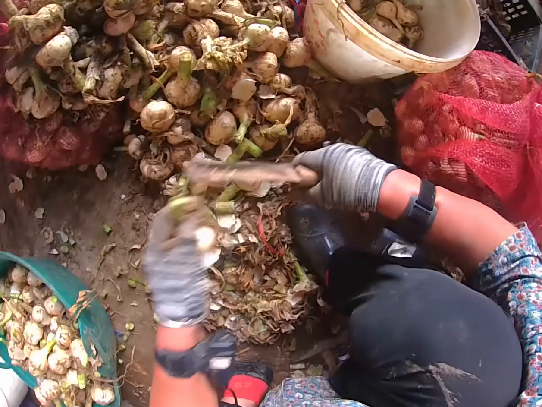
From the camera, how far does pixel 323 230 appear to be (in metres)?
0.50

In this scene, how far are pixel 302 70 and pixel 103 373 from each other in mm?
737

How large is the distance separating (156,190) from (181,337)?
1.096ft

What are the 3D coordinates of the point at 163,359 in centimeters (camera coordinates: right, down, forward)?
(-11.9, 17.0, 23.7)

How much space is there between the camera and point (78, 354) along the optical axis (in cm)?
36.8

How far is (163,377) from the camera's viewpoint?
23.7cm

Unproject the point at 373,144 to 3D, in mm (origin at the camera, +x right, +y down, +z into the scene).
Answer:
(209, -123, 509)

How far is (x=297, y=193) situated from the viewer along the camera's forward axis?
0.34 m

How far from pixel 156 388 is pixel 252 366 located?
0.39 m

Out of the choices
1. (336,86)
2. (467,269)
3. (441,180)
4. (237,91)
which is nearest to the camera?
(467,269)

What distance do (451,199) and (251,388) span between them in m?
0.56

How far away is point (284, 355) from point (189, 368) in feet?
1.41

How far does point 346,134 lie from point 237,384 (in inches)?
23.30

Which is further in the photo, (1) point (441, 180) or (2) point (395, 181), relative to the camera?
(1) point (441, 180)

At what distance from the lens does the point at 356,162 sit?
0.29m

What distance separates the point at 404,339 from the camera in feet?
0.58

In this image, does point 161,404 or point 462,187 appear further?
point 462,187

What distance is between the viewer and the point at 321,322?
569mm

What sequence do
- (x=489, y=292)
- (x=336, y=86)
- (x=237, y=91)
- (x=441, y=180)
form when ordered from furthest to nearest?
(x=336, y=86) → (x=237, y=91) → (x=441, y=180) → (x=489, y=292)

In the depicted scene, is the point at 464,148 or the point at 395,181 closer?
the point at 395,181

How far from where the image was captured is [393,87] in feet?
1.63

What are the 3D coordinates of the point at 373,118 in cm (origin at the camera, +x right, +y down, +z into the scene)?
(21.2, -17.9, 50.1)

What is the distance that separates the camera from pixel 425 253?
0.906 ft
